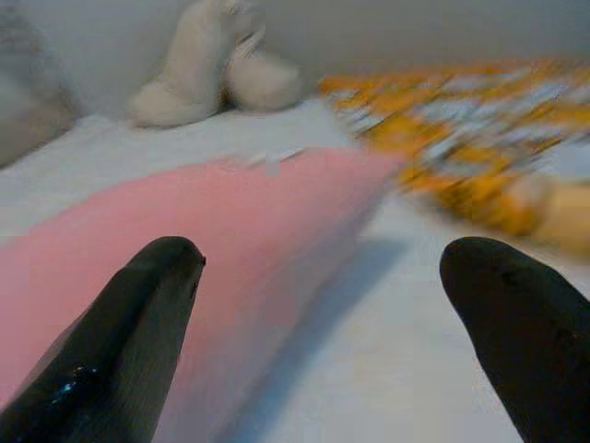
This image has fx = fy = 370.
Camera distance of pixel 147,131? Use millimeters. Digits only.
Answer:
981
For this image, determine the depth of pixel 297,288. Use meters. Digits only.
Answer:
0.260
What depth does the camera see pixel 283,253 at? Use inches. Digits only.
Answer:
10.0
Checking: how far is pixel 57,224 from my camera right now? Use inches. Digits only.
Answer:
10.1
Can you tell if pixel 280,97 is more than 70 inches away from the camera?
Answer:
No
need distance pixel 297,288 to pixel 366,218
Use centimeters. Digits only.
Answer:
10.2
